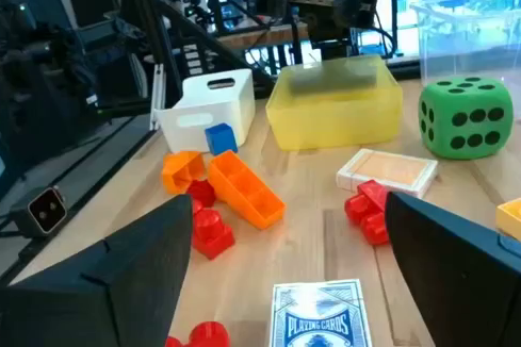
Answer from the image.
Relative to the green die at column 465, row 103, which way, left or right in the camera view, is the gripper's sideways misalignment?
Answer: left
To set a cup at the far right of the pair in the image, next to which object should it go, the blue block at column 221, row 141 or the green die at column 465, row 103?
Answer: the green die
